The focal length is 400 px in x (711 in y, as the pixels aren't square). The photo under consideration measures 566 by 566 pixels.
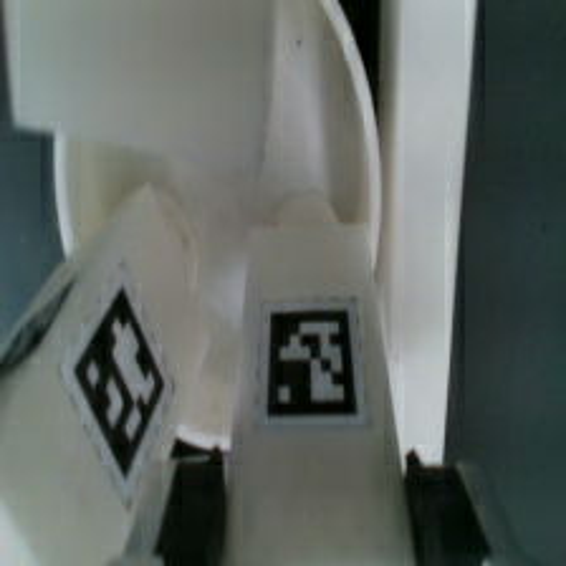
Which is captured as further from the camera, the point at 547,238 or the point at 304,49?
the point at 547,238

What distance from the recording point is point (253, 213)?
0.500ft

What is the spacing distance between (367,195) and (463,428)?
9.1 centimetres

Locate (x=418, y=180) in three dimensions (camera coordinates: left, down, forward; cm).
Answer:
(-4.0, -1.7, 12.1)

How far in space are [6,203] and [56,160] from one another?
0.03 metres

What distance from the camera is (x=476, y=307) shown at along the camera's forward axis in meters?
0.17

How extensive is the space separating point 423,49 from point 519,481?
0.14 metres

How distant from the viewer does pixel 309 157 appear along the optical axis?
0.479ft

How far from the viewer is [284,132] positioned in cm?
14.4

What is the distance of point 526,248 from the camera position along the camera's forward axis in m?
0.16

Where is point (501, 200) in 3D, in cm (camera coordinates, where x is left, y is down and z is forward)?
(-8.2, -1.7, 15.4)

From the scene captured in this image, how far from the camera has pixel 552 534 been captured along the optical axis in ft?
0.65

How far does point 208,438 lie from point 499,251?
0.411 ft

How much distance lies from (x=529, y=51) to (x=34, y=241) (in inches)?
7.53

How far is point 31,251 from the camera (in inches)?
6.39

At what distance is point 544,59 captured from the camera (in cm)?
14.1

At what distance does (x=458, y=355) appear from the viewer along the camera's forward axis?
171 mm

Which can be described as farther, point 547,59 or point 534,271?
point 534,271

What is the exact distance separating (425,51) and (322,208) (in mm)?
47

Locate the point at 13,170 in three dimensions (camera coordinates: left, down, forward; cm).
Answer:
(10.5, -2.3, 15.4)

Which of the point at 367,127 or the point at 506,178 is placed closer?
the point at 367,127
